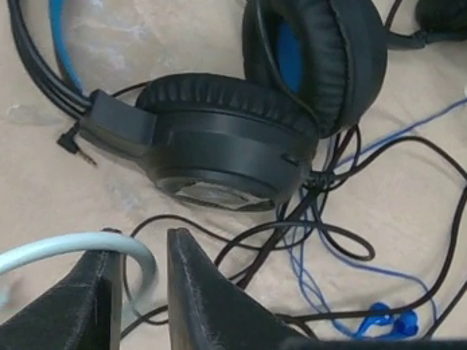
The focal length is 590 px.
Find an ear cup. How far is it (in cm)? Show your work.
Location: (189, 92)
Endpoints: (145, 88), (304, 112)
Apparent size = sqrt((304 - 145)^2 + (112 - 88)^2) = 161 px
Physical size ≈ 8.5 cm
Depth = focal length * physical size / apparent size = 590 * 8.5 / 161 = 31.1 cm
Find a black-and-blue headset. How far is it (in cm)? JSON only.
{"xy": [217, 132], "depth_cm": 29.0}
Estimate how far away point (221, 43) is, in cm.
39.2
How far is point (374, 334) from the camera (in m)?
0.42
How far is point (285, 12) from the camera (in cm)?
31.5
